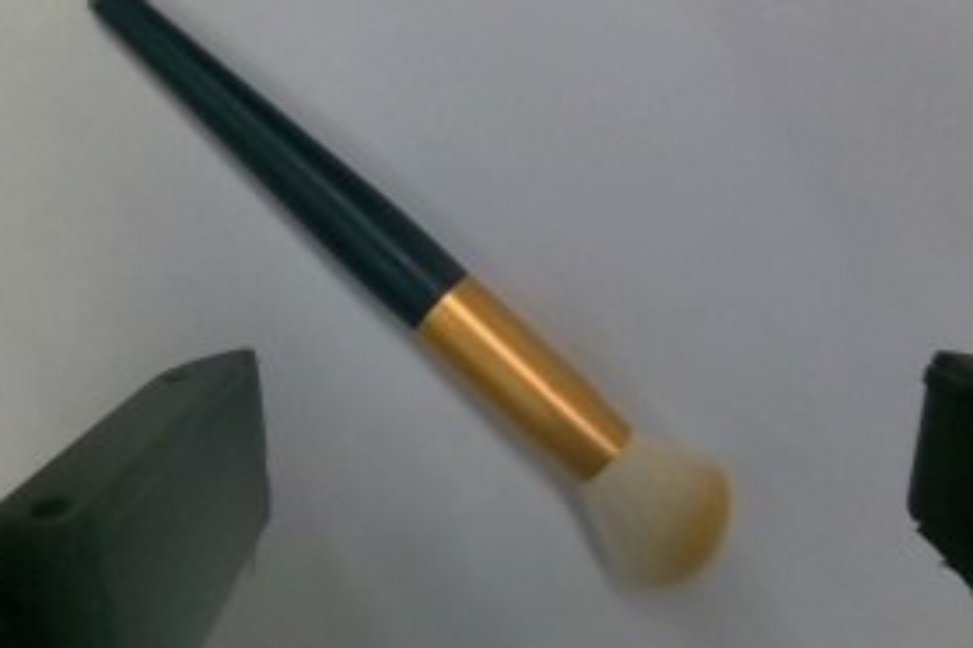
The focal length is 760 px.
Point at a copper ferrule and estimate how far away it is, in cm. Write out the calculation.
Position in the image: (509, 362)
Edges: (442, 302), (612, 460)
Apparent size = √((612 - 442)² + (460 - 302)²) = 232 px
Physical size ≈ 4.5 cm
Depth = focal length · physical size / apparent size = 760 · 4.5 / 232 = 14.7 cm
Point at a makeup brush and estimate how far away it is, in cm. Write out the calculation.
Position in the image: (652, 485)
Edges: (182, 31), (709, 559)
Apparent size = √((709 - 182)² + (559 - 31)²) = 746 px
Physical size ≈ 15.0 cm
Depth = focal length · physical size / apparent size = 760 · 15.0 / 746 = 15.3 cm
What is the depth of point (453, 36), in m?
0.170
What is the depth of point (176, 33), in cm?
15.4
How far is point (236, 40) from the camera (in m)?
0.163
